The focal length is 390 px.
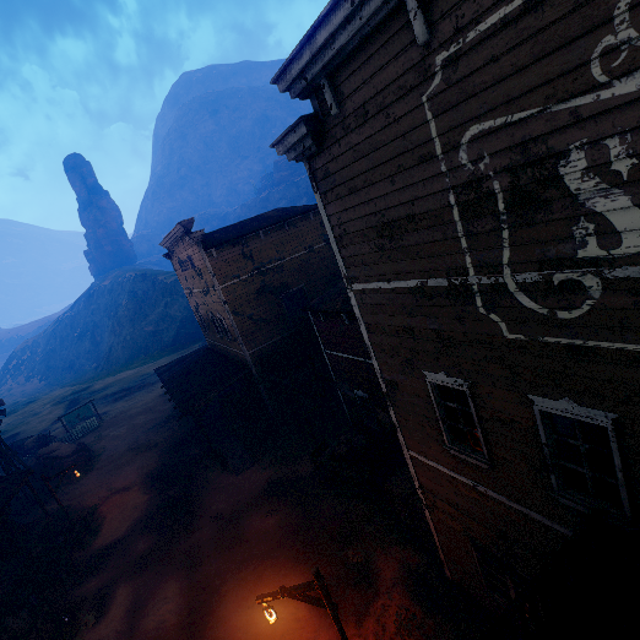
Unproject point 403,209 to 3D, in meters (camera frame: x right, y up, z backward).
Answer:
(1.23, 1.64, -5.93)

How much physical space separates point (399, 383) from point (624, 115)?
5.61 m

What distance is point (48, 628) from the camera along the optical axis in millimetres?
14201

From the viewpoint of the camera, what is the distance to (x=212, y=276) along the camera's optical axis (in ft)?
68.1

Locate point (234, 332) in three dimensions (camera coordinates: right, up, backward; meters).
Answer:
(-4.84, -0.74, -21.81)

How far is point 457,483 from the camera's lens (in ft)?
25.7

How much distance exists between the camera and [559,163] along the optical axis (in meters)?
3.98

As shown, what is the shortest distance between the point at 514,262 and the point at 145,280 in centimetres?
7303

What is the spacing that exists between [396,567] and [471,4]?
13382mm

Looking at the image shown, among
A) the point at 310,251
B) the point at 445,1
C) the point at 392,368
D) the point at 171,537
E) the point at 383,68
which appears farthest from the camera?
the point at 310,251

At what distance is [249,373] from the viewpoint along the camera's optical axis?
23.0m

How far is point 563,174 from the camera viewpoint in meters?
3.99

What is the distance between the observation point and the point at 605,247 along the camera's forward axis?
3960mm

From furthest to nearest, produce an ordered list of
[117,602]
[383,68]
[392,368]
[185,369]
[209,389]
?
[185,369]
[209,389]
[117,602]
[392,368]
[383,68]

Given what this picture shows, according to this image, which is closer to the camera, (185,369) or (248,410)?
(248,410)

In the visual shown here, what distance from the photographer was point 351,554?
12.9m

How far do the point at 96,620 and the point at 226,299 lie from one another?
14495 millimetres

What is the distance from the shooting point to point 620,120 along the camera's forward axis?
3459mm

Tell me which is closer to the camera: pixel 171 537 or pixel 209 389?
pixel 171 537

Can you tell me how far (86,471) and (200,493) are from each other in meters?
12.9

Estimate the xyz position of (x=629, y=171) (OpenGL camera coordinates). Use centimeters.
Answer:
(267, 129, -355)

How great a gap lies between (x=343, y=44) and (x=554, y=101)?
2.92m

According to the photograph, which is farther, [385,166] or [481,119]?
[385,166]
